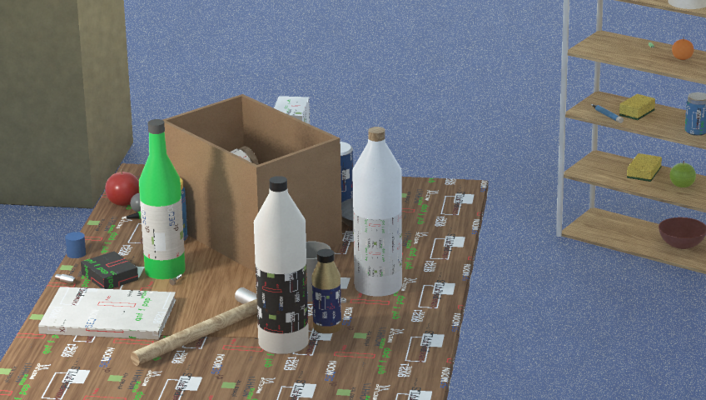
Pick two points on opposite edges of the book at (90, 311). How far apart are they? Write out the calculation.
Physical size ≈ 22.1 cm
Edge pixels: (46, 310), (168, 315)
Size in pixels = √((168 - 46)² + (315 - 310)²) = 122 px
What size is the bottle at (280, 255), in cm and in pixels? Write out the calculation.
Physical size ≈ 31.9 cm
Edge pixels: (277, 176), (284, 353)
Size in pixels = √((284 - 277)² + (353 - 176)²) = 177 px
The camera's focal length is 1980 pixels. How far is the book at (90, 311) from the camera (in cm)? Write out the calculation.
Distance = focal length · physical size / size in pixels = 1980 · 22.1 / 122 = 358.7 cm
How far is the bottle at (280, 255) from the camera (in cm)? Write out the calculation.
Distance = focal length · physical size / size in pixels = 1980 · 31.9 / 177 = 356.8 cm
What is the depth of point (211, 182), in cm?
374.0
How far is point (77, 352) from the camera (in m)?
3.45
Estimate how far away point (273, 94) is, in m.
6.82
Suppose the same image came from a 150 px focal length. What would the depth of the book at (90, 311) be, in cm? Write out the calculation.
Distance = focal length · physical size / size in pixels = 150 · 22.1 / 122 = 27.2 cm
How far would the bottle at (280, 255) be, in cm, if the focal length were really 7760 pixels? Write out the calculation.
Distance = focal length · physical size / size in pixels = 7760 · 31.9 / 177 = 1398.6 cm
